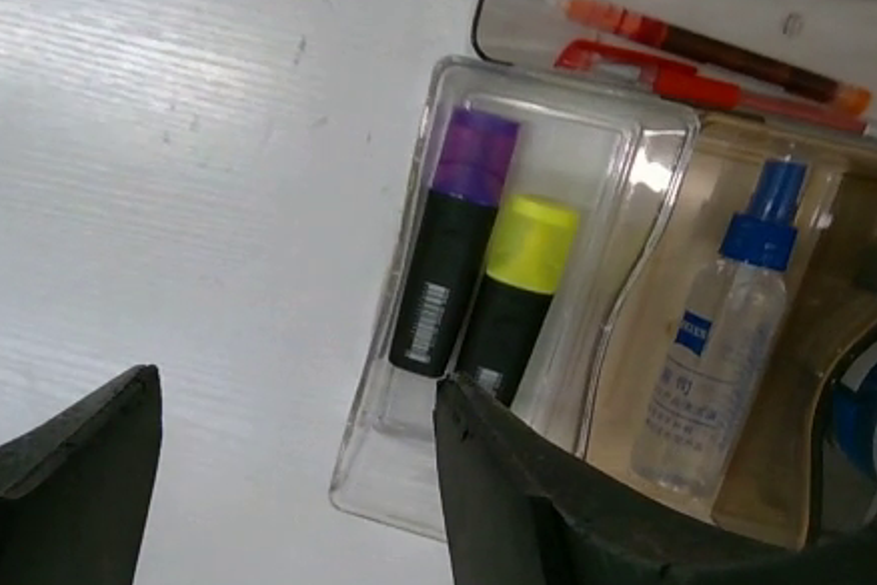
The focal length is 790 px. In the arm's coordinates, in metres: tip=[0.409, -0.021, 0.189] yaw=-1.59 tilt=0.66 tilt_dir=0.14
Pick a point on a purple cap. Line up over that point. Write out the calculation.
Purple cap: at (479, 141)
Spot straight below the gripper: (367, 236)
Gap right in the picture ≈ 0.042 m
Gap up in the picture ≈ 0.039 m
Picture right, in the arm's axes = (cos(yaw), sin(yaw)) = (cos(-1.59), sin(-1.59)) = (-0.019, -1.000)
Picture up, in the arm's axes = (-sin(yaw), cos(yaw)) = (1.000, -0.019)
Move = gap right · picture right + gap up · picture up = 0.042 · (-0.019, -1.000) + 0.039 · (1.000, -0.019) = (0.038, -0.043) m
Goal = tip + move = (0.409, -0.021) + (0.038, -0.043) = (0.447, -0.064) m
Distance to move = √(0.038² + (-0.043)²) = 0.057 m
Lined up to begin with (within 0.02 m)? 0.057 ≥ 0.02, so no
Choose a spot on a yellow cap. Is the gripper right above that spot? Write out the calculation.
Yellow cap: at (533, 235)
Spot straight below the gripper: (367, 236)
Gap right in the picture ≈ 0.063 m
Gap up in the picture ≈ 0.004 m
Picture right, in the arm's axes = (cos(yaw), sin(yaw)) = (cos(-1.59), sin(-1.59)) = (-0.019, -1.000)
Picture up, in the arm's axes = (-sin(yaw), cos(yaw)) = (1.000, -0.019)
Move = gap right · picture right + gap up · picture up = 0.063 · (-0.019, -1.000) + 0.004 · (1.000, -0.019) = (0.003, -0.063) m
Goal = tip + move = (0.409, -0.021) + (0.003, -0.063) = (0.412, -0.084) m
Distance to move = √(0.003² + (-0.063)²) = 0.063 m
Lined up (within 0.02 m)? 0.063 ≥ 0.02, so no
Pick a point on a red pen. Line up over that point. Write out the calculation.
Red pen: at (675, 79)
Spot straight below the gripper: (367, 236)
Gap right in the picture ≈ 0.113 m
Gap up in the picture ≈ 0.061 m
Picture right, in the arm's axes = (cos(yaw), sin(yaw)) = (cos(-1.59), sin(-1.59)) = (-0.019, -1.000)
Picture up, in the arm's axes = (-sin(yaw), cos(yaw)) = (1.000, -0.019)
Move = gap right · picture right + gap up · picture up = 0.113 · (-0.019, -1.000) + 0.061 · (1.000, -0.019) = (0.059, -0.114) m
Goal = tip + move = (0.409, -0.021) + (0.059, -0.114) = (0.468, -0.135) m
Distance to move = √(0.059² + (-0.114)²) = 0.128 m
Lined up to begin with (within 0.02 m)? 0.128 ≥ 0.02, so no
